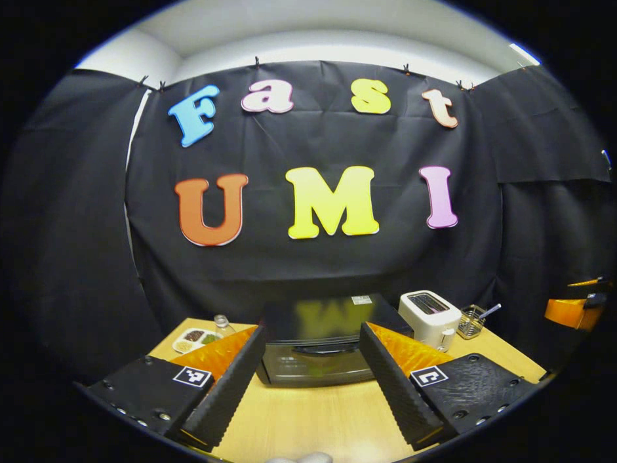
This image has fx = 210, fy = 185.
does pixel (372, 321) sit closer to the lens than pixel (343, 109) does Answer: Yes.
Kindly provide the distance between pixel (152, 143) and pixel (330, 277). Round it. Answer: 101 cm.
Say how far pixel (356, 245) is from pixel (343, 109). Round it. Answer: 64 cm.
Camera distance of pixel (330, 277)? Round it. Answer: 73 cm.
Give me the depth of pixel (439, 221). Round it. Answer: 73 cm.
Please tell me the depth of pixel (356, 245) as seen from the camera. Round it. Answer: 74 cm.
